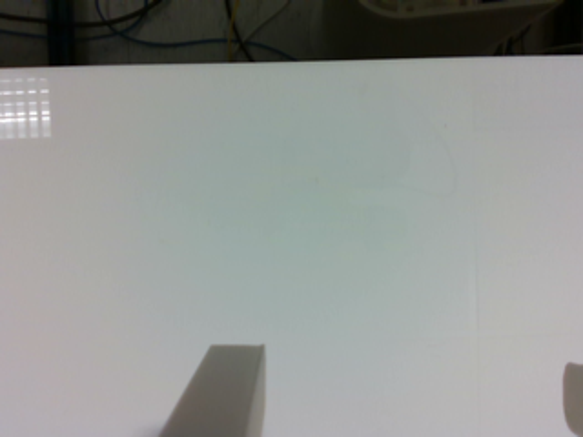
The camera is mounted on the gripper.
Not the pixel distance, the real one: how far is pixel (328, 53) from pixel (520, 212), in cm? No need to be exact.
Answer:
about 96 cm
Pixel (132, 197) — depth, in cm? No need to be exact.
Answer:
about 34 cm
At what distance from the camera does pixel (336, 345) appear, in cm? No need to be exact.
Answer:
about 35 cm
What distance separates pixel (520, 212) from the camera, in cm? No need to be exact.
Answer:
about 34 cm
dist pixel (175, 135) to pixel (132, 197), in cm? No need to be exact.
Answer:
about 5 cm
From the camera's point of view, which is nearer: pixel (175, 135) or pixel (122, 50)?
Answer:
pixel (175, 135)
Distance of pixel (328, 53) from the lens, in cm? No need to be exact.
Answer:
about 123 cm
